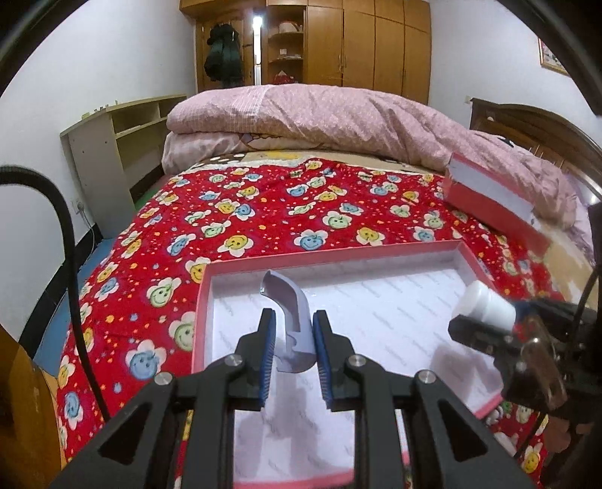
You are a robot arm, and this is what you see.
Point (131, 383) is at a depth of 14 cm.
Point (338, 94) is at a depth of 61 cm.
Point (122, 308) is at a depth of 18 cm.
Point (130, 286) is at a depth of 20 cm.
Point (365, 70) is at a depth of 194 cm.
